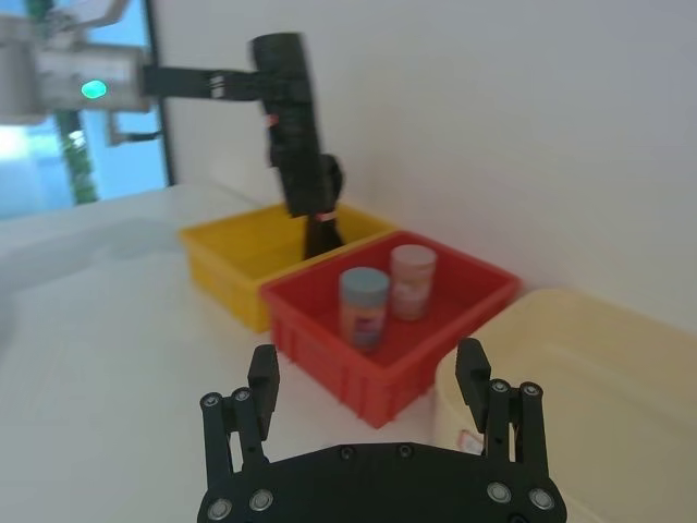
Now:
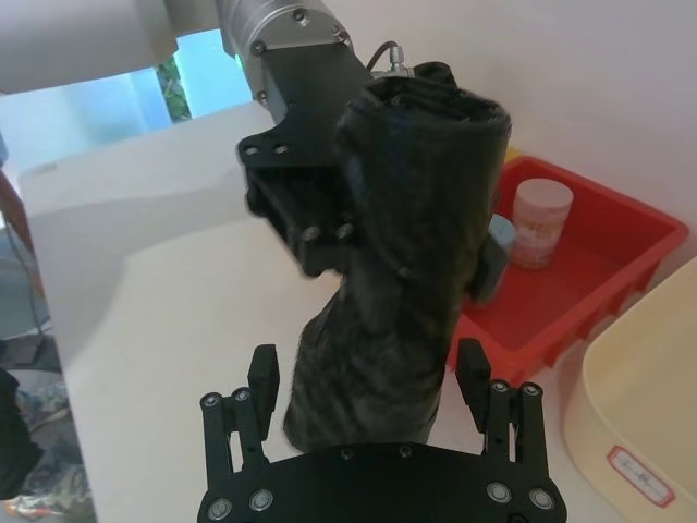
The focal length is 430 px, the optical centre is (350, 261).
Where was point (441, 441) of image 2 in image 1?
hidden
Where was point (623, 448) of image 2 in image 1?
[467, 431]
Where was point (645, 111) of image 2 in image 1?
[480, 193]
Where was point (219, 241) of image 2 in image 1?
[123, 303]
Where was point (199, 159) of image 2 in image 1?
[108, 233]
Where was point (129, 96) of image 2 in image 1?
[29, 184]
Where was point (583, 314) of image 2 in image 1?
[439, 340]
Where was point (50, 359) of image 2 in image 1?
out of view
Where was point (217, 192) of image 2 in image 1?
[124, 261]
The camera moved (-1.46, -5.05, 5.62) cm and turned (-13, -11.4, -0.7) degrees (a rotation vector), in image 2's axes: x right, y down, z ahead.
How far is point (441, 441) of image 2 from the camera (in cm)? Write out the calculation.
Match in image 1: hidden, so can't triangulate
Estimated depth ≈ 31.7 cm
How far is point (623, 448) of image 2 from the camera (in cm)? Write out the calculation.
Match in image 1: (467, 431)
Lens distortion: small
With the camera's turn undone = (467, 431) rotated by (13, 11.4, 0.7) degrees = (553, 336)
Disparity in y = 336 − 448 = -112 px
Pixels from centre = 336 − 261 = 75 px
Depth = (focal length × move down − pixels from centre × move ahead) / disparity = (430 × (-5.05) − 75 × 5.62) / (-112) = (-2171.5 − 421.5) / (-112) = -2593 / (-112) = 23.2 cm
